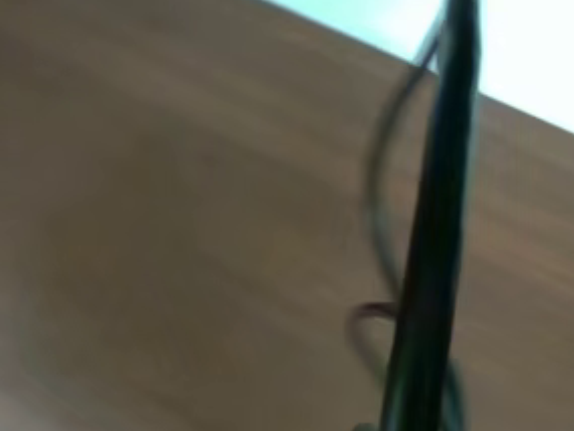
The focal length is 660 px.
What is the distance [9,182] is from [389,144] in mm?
340

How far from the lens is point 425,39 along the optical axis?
0.591 meters

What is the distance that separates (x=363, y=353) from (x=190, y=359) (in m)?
0.138

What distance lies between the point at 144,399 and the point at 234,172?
20.6cm

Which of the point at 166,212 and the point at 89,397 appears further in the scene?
the point at 166,212

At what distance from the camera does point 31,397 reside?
1.791ft

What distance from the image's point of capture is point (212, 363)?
1.765 ft

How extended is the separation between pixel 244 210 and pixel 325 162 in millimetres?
84

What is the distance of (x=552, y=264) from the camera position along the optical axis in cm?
53.4

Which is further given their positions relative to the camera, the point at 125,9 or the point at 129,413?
the point at 125,9

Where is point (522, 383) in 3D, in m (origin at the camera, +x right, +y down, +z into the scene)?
(0.188, 0.135, 0.498)

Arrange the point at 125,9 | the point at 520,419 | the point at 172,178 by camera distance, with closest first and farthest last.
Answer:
the point at 520,419 < the point at 172,178 < the point at 125,9

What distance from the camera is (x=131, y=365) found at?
54.6cm

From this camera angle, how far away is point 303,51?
0.651 m

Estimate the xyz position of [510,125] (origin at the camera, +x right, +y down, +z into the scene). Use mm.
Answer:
(210, -85, 591)

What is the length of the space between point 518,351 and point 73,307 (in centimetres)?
36.6

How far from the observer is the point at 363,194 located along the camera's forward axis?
58.2cm

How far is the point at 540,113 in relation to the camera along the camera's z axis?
1.926ft

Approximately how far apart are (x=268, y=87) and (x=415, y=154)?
0.512 ft

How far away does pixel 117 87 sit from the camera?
65.7 cm

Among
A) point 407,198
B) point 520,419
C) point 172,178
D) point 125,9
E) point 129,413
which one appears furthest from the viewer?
point 125,9

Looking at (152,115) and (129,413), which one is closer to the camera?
(129,413)

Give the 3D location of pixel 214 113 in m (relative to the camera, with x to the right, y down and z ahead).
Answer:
(-0.065, -0.095, 0.633)
